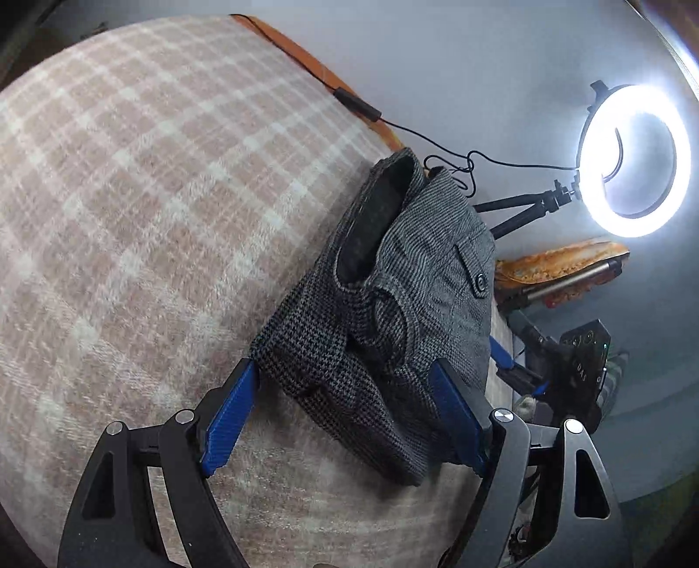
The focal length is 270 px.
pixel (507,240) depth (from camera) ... 44.9cm
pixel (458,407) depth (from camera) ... 8.2cm
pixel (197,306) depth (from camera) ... 11.7cm
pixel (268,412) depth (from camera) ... 12.4cm
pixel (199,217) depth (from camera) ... 12.8cm
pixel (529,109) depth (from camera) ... 24.2cm
